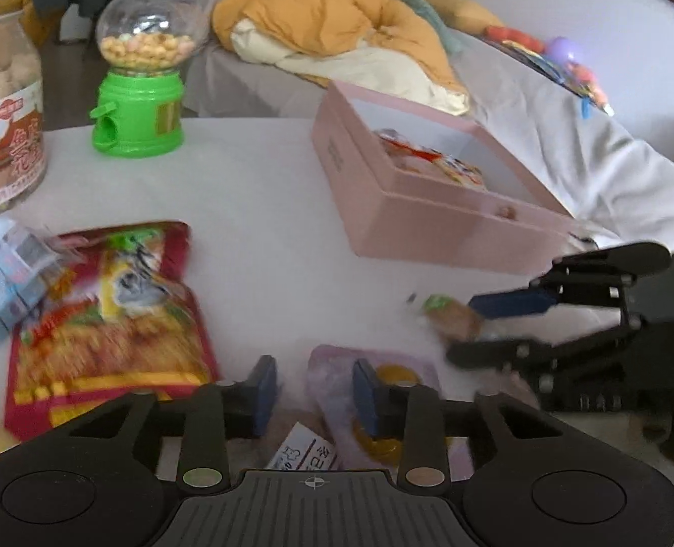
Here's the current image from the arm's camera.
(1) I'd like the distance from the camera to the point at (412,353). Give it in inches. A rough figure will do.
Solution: 8 in
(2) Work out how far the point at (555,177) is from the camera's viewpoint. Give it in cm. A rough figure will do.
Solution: 86 cm
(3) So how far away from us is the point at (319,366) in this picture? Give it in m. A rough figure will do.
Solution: 0.18 m
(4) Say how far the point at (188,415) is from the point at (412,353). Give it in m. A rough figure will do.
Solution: 0.15 m
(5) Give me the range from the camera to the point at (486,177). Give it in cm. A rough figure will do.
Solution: 40 cm
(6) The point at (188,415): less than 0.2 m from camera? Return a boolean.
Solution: True
